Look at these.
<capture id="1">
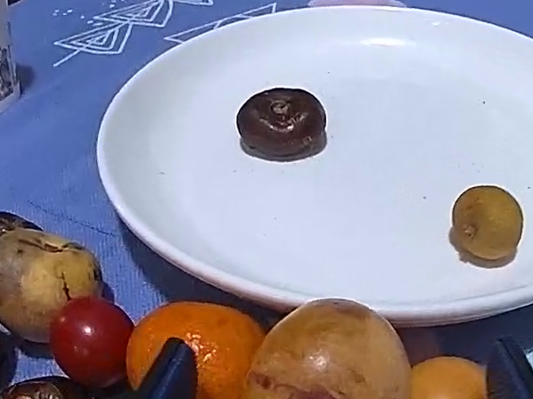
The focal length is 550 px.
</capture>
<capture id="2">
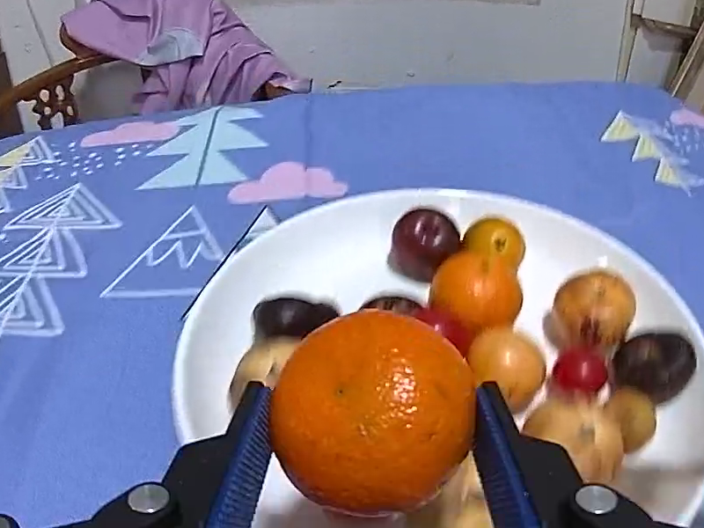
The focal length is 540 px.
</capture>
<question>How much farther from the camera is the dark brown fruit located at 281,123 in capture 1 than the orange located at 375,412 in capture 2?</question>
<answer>14.9 cm</answer>
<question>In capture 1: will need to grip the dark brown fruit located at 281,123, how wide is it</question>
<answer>4.3 cm</answer>
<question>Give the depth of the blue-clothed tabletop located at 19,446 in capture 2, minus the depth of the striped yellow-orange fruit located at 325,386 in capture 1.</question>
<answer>10.8 cm</answer>
